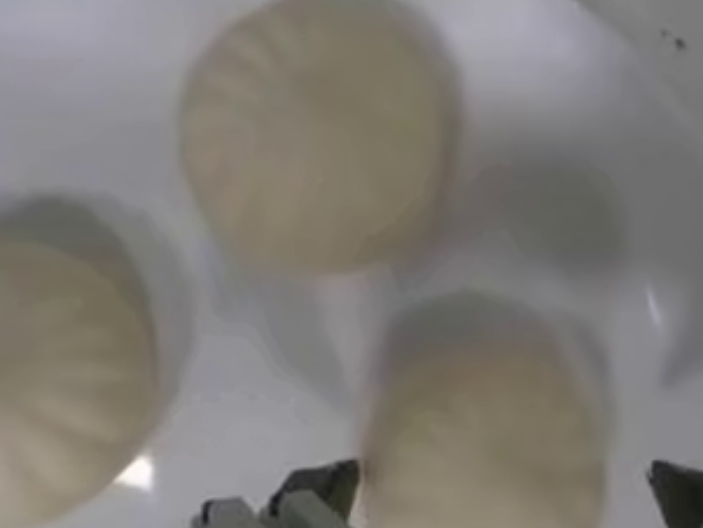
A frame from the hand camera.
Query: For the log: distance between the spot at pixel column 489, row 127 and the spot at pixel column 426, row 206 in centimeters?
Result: 3.3
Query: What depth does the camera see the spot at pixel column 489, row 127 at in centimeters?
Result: 25.0
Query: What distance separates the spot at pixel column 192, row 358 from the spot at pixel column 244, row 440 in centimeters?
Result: 3.1
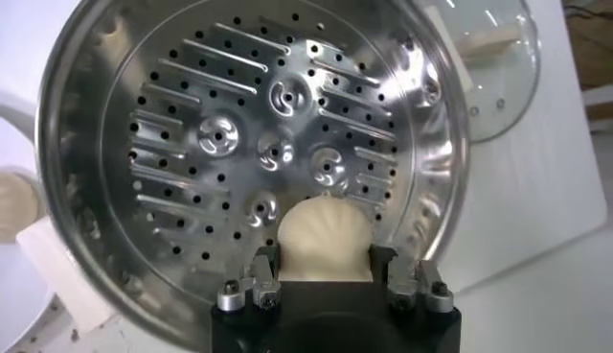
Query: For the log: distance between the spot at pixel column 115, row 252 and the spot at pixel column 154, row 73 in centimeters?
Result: 14.6
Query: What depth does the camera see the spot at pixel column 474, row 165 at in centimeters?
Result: 50.3
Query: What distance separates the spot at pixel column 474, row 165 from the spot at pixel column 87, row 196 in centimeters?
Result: 51.0
